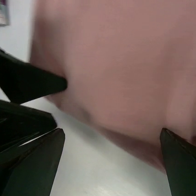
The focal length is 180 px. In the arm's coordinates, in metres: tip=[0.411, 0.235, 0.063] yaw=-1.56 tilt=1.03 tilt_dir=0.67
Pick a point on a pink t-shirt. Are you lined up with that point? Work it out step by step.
Pink t-shirt: at (142, 55)
Where the gripper would land, going straight down: (132, 128)
Gap right in the picture ~ 0.011 m
Gap up in the picture ~ 0.064 m
Picture right, in the arm's axes = (cos(yaw), sin(yaw)) = (cos(-1.56), sin(-1.56)) = (0.011, -1.000)
Picture up, in the arm's axes = (-sin(yaw), cos(yaw)) = (1.000, 0.011)
Move = gap right * picture right + gap up * picture up = 0.011 * (0.011, -1.000) + 0.064 * (1.000, 0.011) = (0.064, -0.010) m
Goal = tip + move = (0.411, 0.235) + (0.064, -0.010) = (0.475, 0.225) m
Length of the move = sqrt(0.064**2 + (-0.010)**2) = 0.065 m
Lined up (within 0.02 m)? 0.065 >= 0.02, so no
